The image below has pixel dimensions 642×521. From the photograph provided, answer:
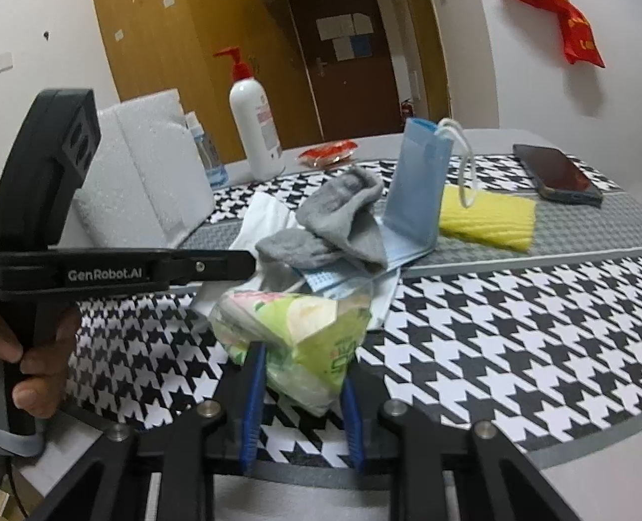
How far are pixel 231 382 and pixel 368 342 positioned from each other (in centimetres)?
8.2

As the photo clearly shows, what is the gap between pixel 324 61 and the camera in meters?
3.191

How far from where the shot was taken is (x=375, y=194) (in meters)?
0.178

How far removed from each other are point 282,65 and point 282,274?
9.362ft

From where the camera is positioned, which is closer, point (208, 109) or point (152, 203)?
point (152, 203)

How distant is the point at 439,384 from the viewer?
0.401 feet

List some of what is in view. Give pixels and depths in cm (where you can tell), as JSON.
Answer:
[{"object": "yellow sponge cloth", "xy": [489, 222], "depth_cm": 19.4}, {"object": "masks", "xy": [420, 182], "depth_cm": 17.4}, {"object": "sock", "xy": [335, 227], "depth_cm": 16.7}, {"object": "green floral tissue pack", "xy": [300, 327], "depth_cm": 10.7}, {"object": "phone", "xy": [557, 175]}]

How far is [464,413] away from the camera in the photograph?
0.107 meters

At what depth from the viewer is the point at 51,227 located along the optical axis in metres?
0.113

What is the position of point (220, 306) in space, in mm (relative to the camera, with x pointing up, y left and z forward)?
(-22, 49, 142)

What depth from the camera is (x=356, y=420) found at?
7.7 cm

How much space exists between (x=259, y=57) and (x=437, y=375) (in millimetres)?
2375

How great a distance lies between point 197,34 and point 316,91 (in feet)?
8.559

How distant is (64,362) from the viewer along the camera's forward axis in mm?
121

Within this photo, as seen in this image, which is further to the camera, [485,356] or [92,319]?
[92,319]

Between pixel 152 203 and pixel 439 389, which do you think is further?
pixel 152 203

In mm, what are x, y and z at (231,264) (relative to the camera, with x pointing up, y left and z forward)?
(-2, 53, 176)

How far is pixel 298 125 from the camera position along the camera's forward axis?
273.4 centimetres
